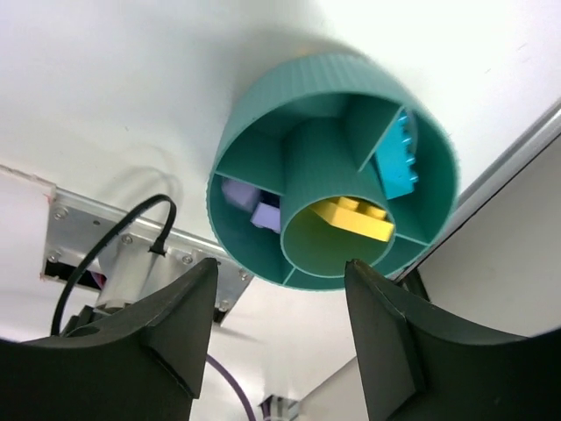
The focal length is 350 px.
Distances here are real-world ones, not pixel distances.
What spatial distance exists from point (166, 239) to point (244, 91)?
0.541 feet

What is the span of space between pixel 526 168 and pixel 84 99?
1.337 ft

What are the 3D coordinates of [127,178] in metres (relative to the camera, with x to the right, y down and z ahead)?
(-0.139, -0.032, 0.300)

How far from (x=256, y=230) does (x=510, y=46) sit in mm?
223

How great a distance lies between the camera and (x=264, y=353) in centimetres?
47.4

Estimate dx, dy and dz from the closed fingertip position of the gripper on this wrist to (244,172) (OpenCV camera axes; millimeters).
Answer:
(-21, -46, 50)

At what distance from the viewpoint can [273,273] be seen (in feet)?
0.817

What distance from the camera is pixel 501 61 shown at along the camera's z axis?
0.245 meters

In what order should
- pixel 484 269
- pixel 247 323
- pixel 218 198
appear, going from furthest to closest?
1. pixel 247 323
2. pixel 484 269
3. pixel 218 198

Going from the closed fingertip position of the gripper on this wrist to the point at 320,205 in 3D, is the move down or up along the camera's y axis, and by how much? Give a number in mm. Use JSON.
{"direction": "up", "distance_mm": 26}

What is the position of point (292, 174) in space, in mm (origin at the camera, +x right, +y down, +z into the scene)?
(3, -23, 203)

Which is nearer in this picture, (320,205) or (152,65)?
(320,205)

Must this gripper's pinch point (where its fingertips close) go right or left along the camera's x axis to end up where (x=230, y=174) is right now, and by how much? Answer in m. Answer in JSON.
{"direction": "left", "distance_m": 0.028}

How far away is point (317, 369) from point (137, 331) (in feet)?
1.581

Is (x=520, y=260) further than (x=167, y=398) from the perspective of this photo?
Yes

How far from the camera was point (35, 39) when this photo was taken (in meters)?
0.229

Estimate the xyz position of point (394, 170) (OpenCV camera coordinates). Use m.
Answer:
(0.072, -0.030, 0.230)

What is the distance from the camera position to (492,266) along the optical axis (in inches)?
13.65

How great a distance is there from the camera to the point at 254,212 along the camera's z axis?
25.4 cm

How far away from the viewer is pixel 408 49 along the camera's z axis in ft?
0.783

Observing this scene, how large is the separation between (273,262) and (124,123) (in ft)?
0.522

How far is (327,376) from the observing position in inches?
20.30

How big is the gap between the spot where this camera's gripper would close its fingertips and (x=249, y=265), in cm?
9.4

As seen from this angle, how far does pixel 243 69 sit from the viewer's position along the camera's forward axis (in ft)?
0.805

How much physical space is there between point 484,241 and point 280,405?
1.340 ft

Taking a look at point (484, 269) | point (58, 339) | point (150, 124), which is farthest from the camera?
point (484, 269)

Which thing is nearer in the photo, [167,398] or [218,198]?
[167,398]
